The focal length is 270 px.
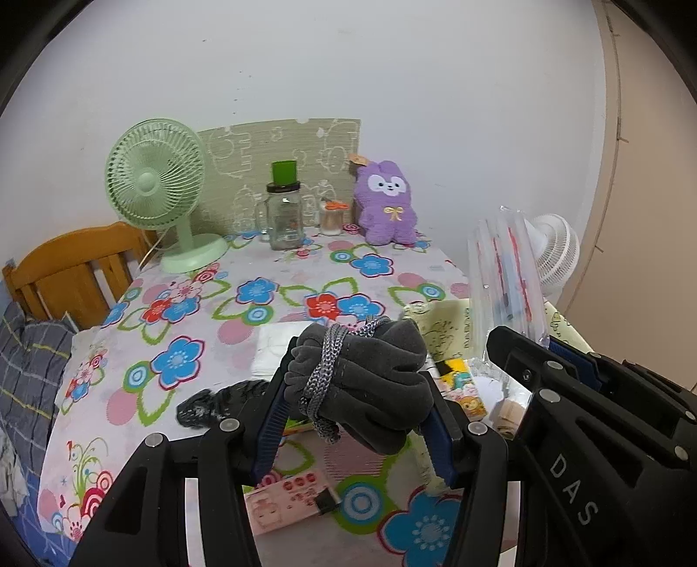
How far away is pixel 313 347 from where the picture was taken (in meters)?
0.10

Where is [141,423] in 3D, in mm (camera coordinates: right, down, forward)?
(-241, 135, 214)

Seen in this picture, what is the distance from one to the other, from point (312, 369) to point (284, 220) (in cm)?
47.7

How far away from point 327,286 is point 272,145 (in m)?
0.39

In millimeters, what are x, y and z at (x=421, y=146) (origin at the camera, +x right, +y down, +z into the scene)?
(186, -417, 601)

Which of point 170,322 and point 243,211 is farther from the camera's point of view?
point 243,211

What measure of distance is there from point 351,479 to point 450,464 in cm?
17.6

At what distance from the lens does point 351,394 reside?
0.09 metres

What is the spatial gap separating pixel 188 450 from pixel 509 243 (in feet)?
0.58

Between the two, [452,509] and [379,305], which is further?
[379,305]

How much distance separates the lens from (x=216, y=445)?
2.46 inches

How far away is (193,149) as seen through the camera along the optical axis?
1.112 ft

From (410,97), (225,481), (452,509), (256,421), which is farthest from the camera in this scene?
(410,97)

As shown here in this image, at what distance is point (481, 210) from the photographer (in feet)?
2.44

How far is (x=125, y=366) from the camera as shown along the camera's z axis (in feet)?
0.90

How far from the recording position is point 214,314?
0.38 meters

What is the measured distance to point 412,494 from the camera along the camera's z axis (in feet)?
0.62

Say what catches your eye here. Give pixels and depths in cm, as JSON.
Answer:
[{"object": "grey drawstring pouch", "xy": [361, 374], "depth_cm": 9.3}, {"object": "floral tablecloth", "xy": [261, 284], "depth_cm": 44.1}]
